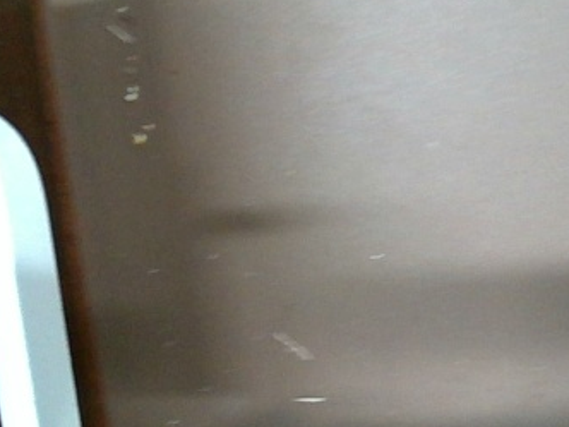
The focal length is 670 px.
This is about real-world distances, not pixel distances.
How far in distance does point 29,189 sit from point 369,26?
0.155 metres

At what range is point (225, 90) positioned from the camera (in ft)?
0.854

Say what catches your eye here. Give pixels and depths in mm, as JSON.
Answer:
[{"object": "white handle", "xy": [21, 379], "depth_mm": 117}]

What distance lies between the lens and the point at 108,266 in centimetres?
28.2

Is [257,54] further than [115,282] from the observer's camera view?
No

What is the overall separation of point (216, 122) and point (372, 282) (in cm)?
8.7

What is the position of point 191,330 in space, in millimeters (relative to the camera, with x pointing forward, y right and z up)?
(275, -38, -48)

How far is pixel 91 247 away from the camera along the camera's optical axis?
0.284m

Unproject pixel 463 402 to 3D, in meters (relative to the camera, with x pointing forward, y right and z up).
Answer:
(0.247, 0.068, -0.072)

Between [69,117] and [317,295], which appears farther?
[69,117]

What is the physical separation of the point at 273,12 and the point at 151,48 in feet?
0.169

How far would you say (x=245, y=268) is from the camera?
266 mm

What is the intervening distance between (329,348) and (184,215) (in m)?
0.079

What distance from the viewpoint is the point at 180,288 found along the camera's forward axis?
27.4 centimetres

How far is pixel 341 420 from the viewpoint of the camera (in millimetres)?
261

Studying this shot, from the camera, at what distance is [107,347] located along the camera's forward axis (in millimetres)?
287

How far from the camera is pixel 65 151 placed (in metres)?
0.281

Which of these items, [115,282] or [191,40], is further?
[115,282]
